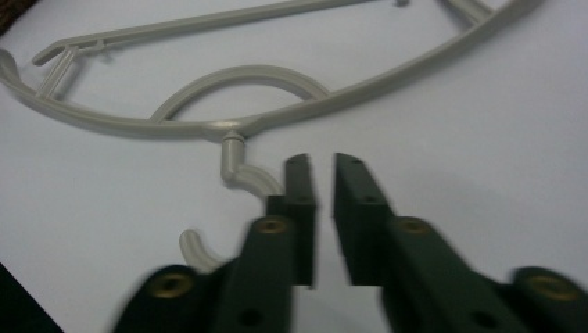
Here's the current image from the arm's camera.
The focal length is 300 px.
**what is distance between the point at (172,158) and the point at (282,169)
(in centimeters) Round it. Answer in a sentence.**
The distance separating the point at (172,158) and the point at (282,169) is roughly 7 cm.

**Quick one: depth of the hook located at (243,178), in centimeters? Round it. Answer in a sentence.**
The hook located at (243,178) is at a depth of 18 cm.

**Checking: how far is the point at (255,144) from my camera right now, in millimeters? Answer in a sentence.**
Seen from the camera, the point at (255,144) lies at a depth of 186 mm.

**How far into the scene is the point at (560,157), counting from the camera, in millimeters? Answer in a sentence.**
The point at (560,157) has a depth from the camera of 151 mm.

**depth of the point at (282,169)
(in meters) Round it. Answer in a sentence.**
The point at (282,169) appears at a camera distance of 0.18 m.

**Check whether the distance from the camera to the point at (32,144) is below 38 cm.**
yep

